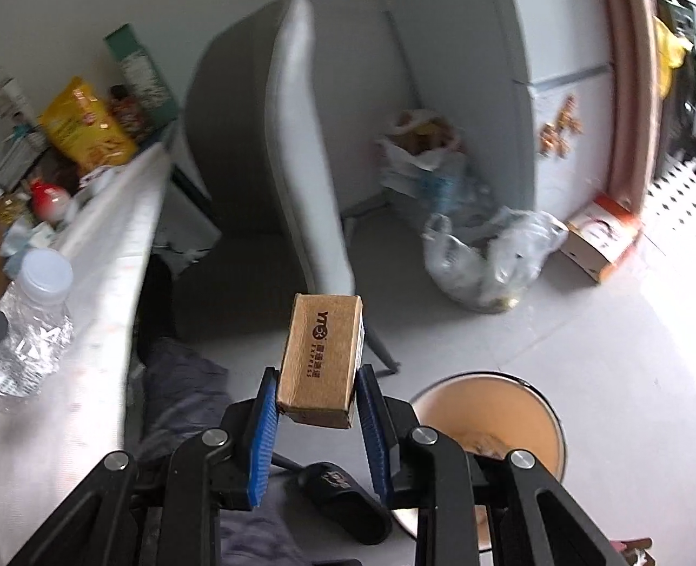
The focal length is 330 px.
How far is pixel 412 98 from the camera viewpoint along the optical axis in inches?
41.14

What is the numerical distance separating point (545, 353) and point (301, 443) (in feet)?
2.353

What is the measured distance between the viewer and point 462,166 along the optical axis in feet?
2.939

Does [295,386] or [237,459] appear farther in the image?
[295,386]

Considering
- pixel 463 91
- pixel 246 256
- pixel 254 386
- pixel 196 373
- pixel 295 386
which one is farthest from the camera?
pixel 463 91

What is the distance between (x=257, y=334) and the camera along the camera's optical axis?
0.554m

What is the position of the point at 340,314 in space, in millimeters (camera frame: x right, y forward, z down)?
(-3, 123, 12)

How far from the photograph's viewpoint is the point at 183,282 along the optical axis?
2.404ft

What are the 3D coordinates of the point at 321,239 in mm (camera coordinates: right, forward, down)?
(-35, 439, -57)

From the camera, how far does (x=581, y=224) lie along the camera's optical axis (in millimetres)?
848

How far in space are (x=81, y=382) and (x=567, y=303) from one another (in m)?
1.077

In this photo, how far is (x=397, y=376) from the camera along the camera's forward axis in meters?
0.883

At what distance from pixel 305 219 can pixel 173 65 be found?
2.607 ft

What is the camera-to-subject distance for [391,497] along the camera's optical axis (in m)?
0.064

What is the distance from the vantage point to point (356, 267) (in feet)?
3.871

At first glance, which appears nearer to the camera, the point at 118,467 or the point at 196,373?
the point at 118,467

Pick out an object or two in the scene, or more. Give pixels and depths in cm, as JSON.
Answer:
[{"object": "small cardboard box", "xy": [321, 359], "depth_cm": 11.3}, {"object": "bin", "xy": [522, 421], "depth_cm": 42.0}]

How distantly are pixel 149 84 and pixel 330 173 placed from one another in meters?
0.700
